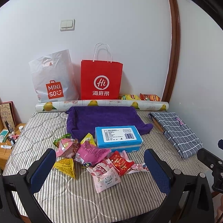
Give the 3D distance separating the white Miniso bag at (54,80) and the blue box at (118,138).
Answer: Roughly 418 millimetres.
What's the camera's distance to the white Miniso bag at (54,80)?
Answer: Roughly 466 millimetres.
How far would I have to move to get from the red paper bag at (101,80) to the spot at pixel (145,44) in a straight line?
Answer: Roughly 443 millimetres.
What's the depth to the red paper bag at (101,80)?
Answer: Roughly 561 millimetres.
